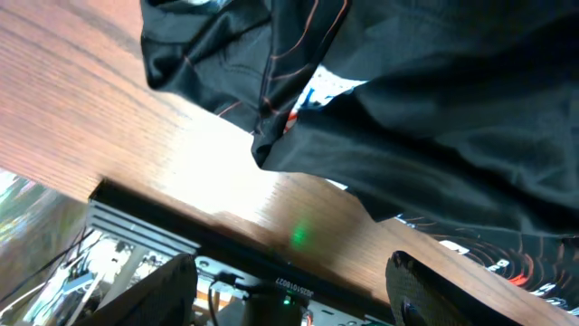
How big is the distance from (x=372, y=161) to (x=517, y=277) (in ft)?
0.63

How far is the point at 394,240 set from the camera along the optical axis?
0.25m

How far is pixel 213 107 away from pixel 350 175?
3.62 inches

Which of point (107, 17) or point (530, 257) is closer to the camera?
point (107, 17)

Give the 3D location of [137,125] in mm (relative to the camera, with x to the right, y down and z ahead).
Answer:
(-108, -27, 205)

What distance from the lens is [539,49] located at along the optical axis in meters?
0.13

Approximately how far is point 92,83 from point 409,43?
0.19 metres

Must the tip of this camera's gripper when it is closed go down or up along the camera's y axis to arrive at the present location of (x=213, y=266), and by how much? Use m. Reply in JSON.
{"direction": "down", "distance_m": 0.065}

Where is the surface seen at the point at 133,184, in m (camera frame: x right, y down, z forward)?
(-0.140, 0.018, 0.258)

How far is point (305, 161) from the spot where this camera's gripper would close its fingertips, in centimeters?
8.9

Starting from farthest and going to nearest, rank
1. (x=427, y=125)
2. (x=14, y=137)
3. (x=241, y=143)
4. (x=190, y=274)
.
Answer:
(x=14, y=137)
(x=241, y=143)
(x=427, y=125)
(x=190, y=274)

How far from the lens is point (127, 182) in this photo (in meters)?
0.26

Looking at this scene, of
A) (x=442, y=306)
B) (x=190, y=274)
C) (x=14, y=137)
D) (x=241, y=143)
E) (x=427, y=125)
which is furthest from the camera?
(x=14, y=137)

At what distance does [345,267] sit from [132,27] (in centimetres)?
27.2

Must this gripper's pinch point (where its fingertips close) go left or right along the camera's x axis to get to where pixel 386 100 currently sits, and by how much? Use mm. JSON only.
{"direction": "right", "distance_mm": 50}

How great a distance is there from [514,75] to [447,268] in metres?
0.20

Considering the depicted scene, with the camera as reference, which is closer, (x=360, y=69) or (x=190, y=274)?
(x=190, y=274)

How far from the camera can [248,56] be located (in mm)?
146

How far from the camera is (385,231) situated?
24.6 cm

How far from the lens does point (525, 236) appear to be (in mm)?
214

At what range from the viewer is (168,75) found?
6.34 inches

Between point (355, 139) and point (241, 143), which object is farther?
point (241, 143)

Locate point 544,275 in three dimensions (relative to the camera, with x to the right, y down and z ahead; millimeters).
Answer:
(209, 93, 241)

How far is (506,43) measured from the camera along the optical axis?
0.13m

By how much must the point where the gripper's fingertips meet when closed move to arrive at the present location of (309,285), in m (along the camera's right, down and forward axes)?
(0.020, 0.097, 0.218)

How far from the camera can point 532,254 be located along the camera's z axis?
22.6 centimetres

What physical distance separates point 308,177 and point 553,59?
0.478ft
